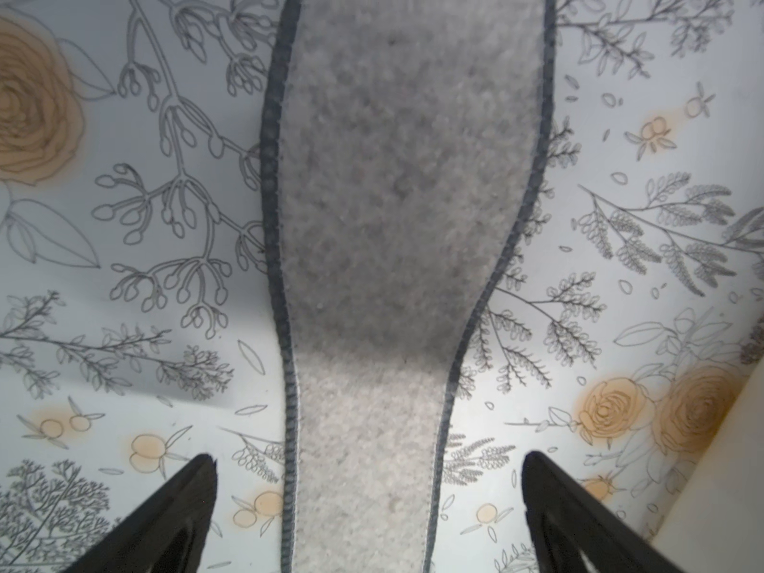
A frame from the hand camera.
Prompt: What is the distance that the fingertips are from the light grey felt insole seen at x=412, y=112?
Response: Around 4 in to the light grey felt insole seen at x=412, y=112.

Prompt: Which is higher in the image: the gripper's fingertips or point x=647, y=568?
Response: In the image, the gripper's fingertips appear higher than point x=647, y=568.

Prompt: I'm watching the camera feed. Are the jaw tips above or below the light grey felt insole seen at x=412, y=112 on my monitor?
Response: The jaw tips appear below the light grey felt insole seen at x=412, y=112 in the photo.

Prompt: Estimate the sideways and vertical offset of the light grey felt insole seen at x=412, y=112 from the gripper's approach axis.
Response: In the gripper's frame, pointing the fingers straight at the light grey felt insole seen at x=412, y=112 calls for a shift of 1 in to the right and 3 in up.

